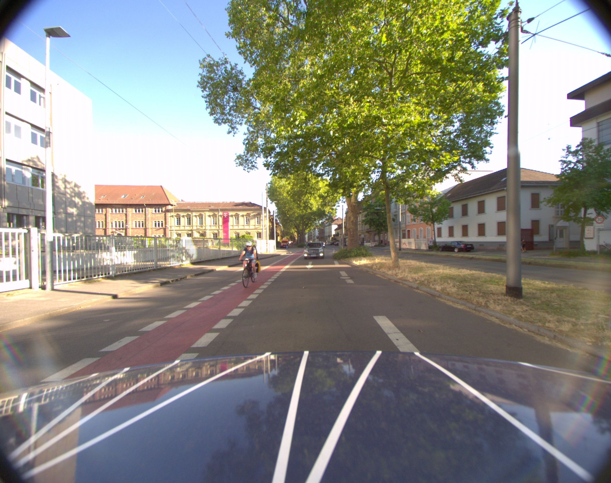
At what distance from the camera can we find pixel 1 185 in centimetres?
2053

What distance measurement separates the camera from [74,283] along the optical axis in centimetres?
866

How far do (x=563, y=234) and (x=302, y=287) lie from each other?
37410 millimetres

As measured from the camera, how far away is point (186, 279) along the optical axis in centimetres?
1053

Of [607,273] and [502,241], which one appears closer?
[607,273]

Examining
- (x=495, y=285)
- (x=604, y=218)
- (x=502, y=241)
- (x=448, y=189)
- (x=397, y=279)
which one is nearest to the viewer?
(x=495, y=285)

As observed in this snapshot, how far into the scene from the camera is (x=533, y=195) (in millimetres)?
26033

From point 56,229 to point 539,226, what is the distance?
57.9m

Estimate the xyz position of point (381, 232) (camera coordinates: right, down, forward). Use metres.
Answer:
(21.96, -3.42, 63.25)

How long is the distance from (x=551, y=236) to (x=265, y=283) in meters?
36.2

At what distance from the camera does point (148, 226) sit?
52.8 m

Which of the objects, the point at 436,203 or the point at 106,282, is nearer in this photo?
the point at 106,282

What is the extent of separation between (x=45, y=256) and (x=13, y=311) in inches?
87.4

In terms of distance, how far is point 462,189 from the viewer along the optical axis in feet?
122

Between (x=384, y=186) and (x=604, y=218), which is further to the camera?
(x=604, y=218)

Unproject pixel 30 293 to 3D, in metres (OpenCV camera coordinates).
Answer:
(-8.93, 1.59, 6.94)

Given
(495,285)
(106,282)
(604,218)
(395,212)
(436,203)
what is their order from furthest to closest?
(395,212) → (436,203) → (604,218) → (106,282) → (495,285)

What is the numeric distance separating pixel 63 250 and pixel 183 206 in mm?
53730

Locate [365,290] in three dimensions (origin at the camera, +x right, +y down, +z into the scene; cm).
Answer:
(199, 155, 721)

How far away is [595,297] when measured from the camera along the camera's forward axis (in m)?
5.56

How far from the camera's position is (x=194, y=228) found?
53.7 meters

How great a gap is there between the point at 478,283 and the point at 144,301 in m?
10.6

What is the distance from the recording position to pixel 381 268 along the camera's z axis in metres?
10.6
